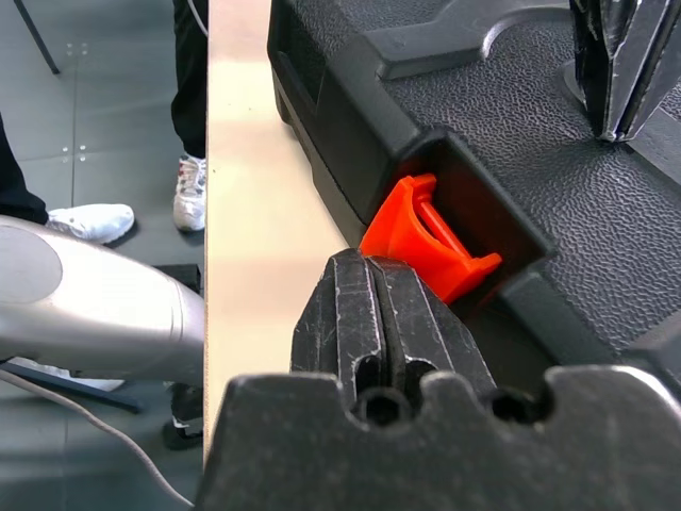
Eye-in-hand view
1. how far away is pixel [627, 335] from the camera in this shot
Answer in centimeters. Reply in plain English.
Measured from the camera, pixel [627, 335] is 8.6cm away.
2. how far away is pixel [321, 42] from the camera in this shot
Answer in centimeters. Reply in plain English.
Measured from the camera, pixel [321, 42] is 13.7cm away.
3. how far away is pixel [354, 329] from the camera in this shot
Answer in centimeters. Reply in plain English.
Measured from the camera, pixel [354, 329] is 6.5cm away.
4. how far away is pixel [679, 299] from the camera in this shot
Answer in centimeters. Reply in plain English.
Measured from the camera, pixel [679, 299] is 9.0cm away.
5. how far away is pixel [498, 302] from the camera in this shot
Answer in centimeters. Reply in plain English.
Measured from the camera, pixel [498, 302] is 9.0cm away.
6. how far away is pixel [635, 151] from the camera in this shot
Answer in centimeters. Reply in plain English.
Measured from the camera, pixel [635, 151] is 11.2cm away.
